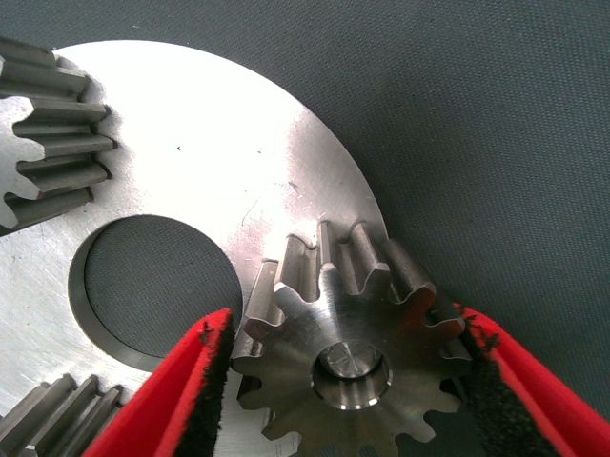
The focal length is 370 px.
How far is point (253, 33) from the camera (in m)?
0.093
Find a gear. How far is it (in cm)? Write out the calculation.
Pixel: (339, 352)
Endpoints: (239, 339), (455, 339)
Size in pixels = 455 - 239 = 216 px
Physical size ~ 4.5 cm
Depth = focal length * physical size / size in pixels = 370 * 4.5 / 216 = 7.7 cm
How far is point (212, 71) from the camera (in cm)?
9.0
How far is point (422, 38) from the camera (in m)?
0.096
